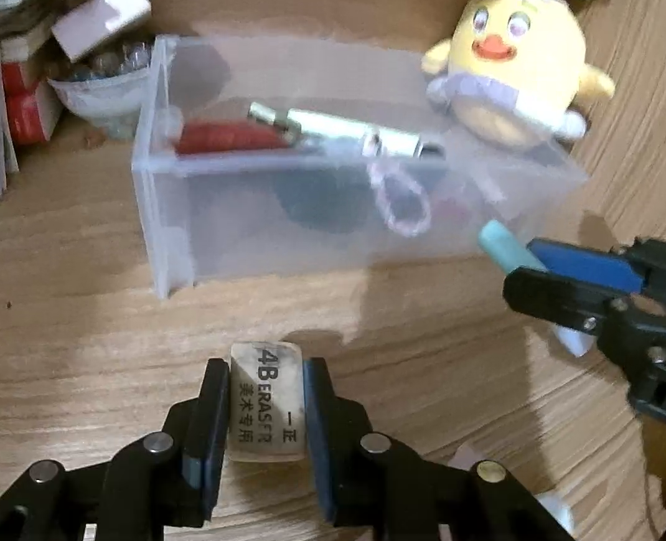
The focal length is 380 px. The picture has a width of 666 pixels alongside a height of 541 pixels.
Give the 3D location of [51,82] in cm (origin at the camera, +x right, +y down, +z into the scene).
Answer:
(-19.7, -14.1, 19.7)

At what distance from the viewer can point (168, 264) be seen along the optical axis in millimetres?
159

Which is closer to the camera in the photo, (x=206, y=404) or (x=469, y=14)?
(x=206, y=404)

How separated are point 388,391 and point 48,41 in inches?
12.81

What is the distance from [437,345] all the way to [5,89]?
12.58 inches

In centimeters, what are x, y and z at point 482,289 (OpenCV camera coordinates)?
(9.3, 1.1, 22.4)

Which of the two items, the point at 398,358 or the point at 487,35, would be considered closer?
the point at 398,358

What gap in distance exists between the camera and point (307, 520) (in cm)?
12.2

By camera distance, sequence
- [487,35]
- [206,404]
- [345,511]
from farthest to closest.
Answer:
[487,35] > [206,404] > [345,511]

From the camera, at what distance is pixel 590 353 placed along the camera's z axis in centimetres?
21.0

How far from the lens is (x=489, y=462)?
7.3 centimetres

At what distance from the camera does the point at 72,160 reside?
0.223 m

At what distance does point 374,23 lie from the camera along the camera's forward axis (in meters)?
0.347

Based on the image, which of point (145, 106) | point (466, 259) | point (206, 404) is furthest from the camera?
point (466, 259)

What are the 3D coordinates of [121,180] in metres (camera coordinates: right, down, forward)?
(-0.138, -0.061, 0.219)

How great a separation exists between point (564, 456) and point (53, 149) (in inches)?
15.58

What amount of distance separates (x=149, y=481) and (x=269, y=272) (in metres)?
0.137

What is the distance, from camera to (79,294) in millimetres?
159

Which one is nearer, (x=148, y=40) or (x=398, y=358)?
(x=398, y=358)

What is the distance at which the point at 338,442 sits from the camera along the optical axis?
0.082 metres

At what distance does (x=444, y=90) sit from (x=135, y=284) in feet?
0.970

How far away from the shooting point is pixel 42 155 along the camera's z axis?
0.220 meters
